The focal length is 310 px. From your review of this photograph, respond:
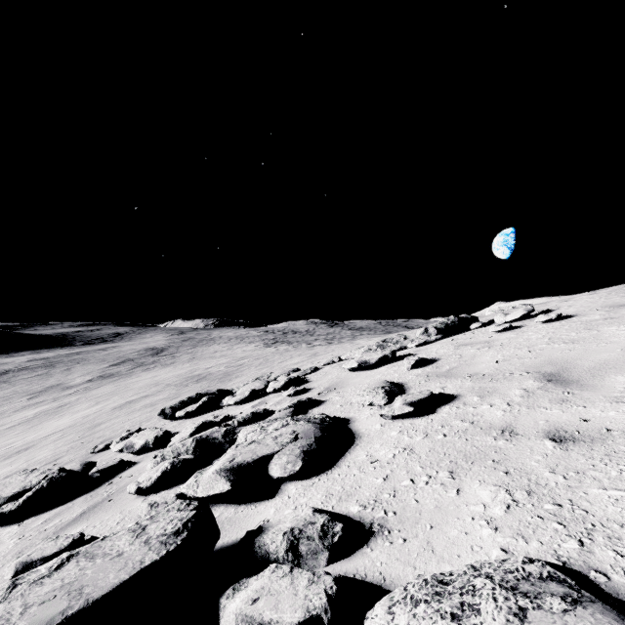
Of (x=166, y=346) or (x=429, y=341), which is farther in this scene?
(x=166, y=346)

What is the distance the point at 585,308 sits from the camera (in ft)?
23.0

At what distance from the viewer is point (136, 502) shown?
3.92 meters

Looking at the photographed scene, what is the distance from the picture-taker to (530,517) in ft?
5.64

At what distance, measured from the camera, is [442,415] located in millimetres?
3463

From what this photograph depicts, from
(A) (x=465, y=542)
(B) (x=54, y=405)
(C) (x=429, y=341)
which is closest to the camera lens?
(A) (x=465, y=542)

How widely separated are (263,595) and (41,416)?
78.8ft

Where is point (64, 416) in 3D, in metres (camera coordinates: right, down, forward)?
(-13.67, 5.74, 17.25)

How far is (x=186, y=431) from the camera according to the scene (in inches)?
219

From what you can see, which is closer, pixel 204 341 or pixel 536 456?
pixel 536 456

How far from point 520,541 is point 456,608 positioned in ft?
1.98

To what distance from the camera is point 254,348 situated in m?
43.2

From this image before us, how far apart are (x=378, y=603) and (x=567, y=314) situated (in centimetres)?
762

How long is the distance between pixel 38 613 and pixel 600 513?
2.90 m

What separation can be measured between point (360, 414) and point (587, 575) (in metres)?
3.14

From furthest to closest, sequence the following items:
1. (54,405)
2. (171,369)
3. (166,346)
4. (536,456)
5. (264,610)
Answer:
(166,346) → (171,369) → (54,405) → (536,456) → (264,610)

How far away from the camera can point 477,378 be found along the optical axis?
4340 mm

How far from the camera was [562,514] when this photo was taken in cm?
167

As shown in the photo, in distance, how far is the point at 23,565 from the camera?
2918mm

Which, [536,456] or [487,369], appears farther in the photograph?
[487,369]

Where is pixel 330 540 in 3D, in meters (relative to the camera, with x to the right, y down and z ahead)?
(0.11, 1.42, 1.94)

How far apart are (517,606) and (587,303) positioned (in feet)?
29.3

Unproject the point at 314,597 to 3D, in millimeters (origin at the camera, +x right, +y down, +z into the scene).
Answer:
(12, 1374, 1509)
